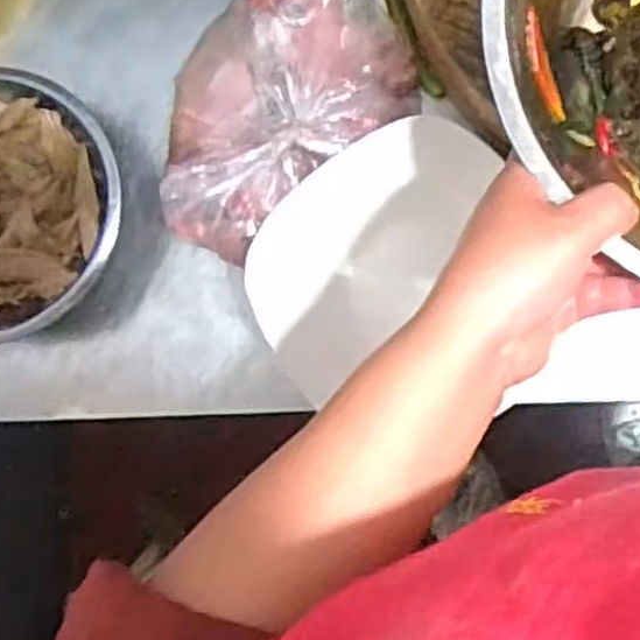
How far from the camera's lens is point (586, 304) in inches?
15.88

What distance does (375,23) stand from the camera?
0.56m

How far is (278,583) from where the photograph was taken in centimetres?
34.3

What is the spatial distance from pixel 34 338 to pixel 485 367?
34.4cm

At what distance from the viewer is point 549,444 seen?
1.20m

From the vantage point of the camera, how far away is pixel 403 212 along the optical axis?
54.2 centimetres

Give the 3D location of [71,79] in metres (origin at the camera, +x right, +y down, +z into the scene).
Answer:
(-0.158, -0.154, 0.604)

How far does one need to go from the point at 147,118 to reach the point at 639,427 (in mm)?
821

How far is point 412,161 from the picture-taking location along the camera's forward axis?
1.740ft

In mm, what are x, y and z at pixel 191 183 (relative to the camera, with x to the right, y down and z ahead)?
(-69, -74, 503)

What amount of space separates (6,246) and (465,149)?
0.28 meters

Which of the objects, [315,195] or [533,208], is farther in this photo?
[315,195]

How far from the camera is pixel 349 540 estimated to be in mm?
361

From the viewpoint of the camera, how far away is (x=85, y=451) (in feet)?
4.12

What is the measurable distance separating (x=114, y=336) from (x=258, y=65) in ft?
0.66

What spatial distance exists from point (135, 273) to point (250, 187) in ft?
0.37

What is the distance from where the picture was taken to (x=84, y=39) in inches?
23.95

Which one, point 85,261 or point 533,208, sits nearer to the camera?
point 533,208

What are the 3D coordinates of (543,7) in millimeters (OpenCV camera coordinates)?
(108, -151, 430)

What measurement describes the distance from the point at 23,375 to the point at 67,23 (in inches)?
9.09
